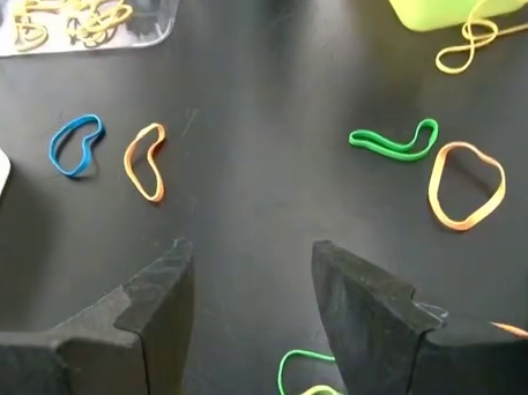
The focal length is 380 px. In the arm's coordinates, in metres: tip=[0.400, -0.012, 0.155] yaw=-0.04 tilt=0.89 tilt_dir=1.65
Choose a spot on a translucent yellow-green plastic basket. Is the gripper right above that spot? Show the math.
Translucent yellow-green plastic basket: pixel (432, 2)
Spot straight below the gripper: (273, 339)
Offset right in the image ~ 0.154 m
Offset up in the image ~ 0.258 m
Image right, in the arm's axes = (cos(yaw), sin(yaw)) = (cos(-0.04), sin(-0.04)) = (0.999, -0.040)
Image up, in the arm's axes = (-sin(yaw), cos(yaw)) = (0.040, 0.999)
Move = offset right * image right + offset up * image up = 0.154 * (0.999, -0.040) + 0.258 * (0.040, 0.999) = (0.164, 0.252) m
New position = tip + move = (0.400, -0.012) + (0.164, 0.252) = (0.564, 0.240) m
Length of the move = sqrt(0.164**2 + 0.252**2) = 0.301 m
Lined up (within 0.02 m)? 0.301 >= 0.02, so no
